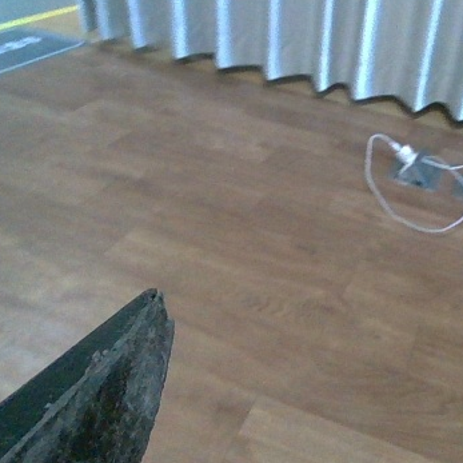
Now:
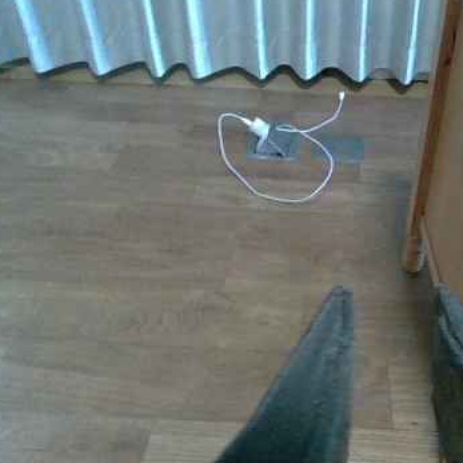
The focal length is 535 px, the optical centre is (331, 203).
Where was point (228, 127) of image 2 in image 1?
[375, 148]
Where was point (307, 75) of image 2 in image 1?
[460, 116]
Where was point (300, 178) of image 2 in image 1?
[436, 210]
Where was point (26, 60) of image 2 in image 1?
[211, 55]
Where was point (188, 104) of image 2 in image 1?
[342, 121]
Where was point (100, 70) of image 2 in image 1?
[271, 75]
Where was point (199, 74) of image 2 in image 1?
[358, 95]
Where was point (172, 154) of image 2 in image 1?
[320, 162]
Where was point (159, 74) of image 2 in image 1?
[321, 88]
